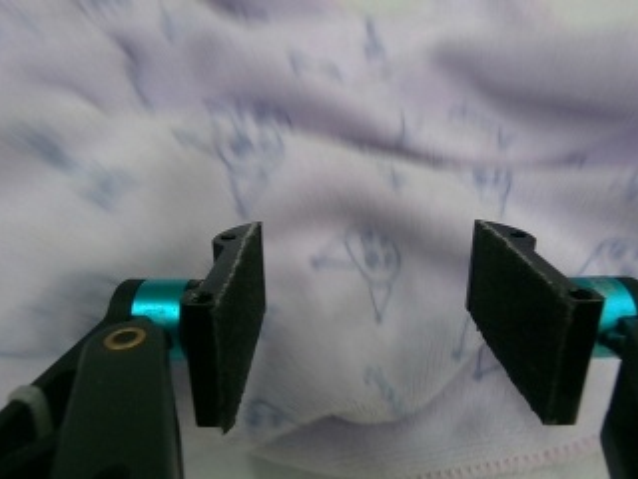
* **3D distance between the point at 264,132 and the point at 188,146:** 30 millimetres
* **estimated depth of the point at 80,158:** 167 millimetres
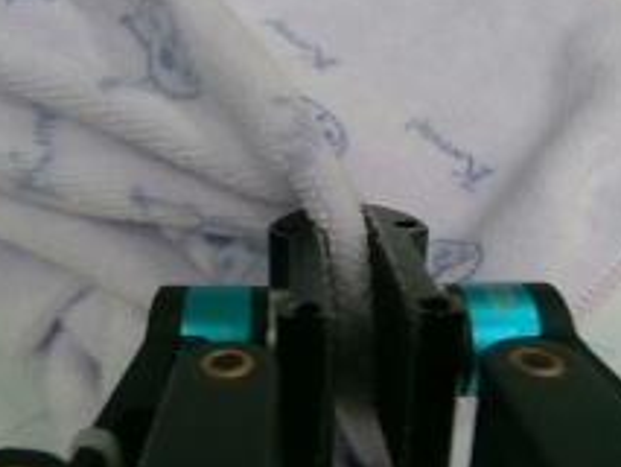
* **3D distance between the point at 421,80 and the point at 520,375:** 131 millimetres
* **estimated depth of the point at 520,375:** 69 millimetres
